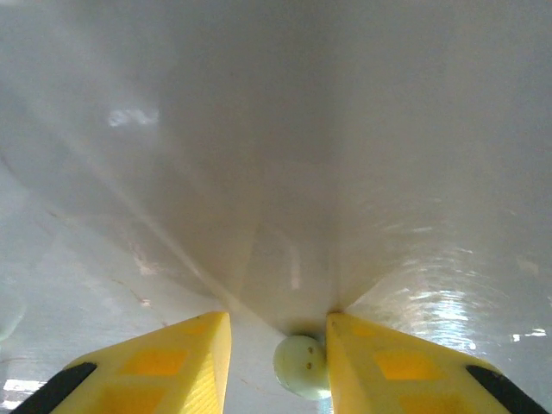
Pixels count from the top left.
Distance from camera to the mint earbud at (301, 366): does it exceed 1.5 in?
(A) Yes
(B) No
A

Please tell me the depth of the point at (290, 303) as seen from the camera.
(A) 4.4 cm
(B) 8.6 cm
B

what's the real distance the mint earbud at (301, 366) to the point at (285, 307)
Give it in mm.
16 mm

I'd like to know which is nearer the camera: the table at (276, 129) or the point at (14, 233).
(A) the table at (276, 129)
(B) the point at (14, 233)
A

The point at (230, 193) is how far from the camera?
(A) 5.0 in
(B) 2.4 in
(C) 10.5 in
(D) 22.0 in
B

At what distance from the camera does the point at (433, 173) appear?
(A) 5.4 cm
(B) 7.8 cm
A

